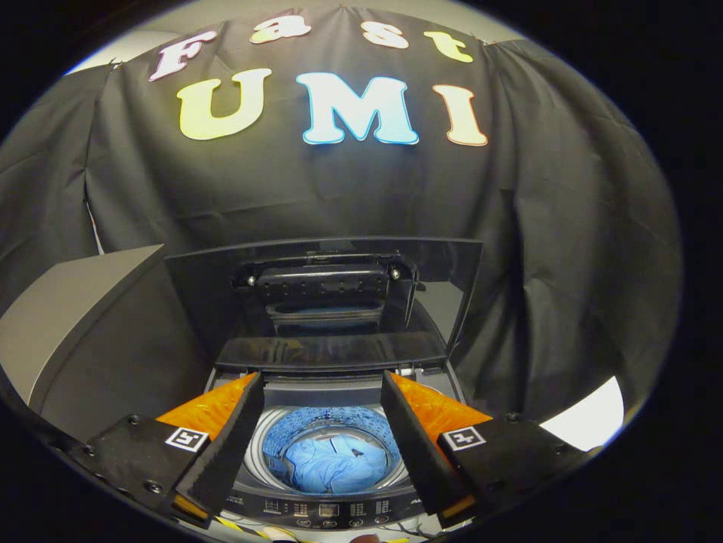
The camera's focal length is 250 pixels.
Please report the distance between the lens and the spot at pixel 242,233. Answer: 27.8 inches.
Distance from camera to the spot at pixel 489,347: does it exceed 50 inches? Yes or no? Answer: No.
I want to know how far the spot at pixel 215,227 is from the spot at pixel 466,200. Answer: 33.0 inches.
What distance separates the spot at pixel 242,233 from the spot at pixel 489,347? Answer: 44.5 inches.
